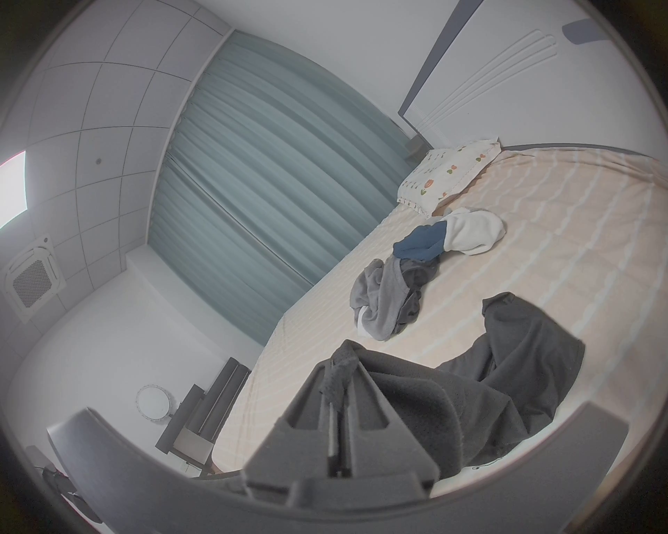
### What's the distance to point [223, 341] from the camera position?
Approximately 8 ft

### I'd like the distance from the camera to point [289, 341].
Approximately 3 ft

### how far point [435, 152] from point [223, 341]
Approximately 11 ft

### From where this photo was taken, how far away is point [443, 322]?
Approximately 1 ft

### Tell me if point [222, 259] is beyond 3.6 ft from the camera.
Yep

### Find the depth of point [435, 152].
Approximately 3 ft

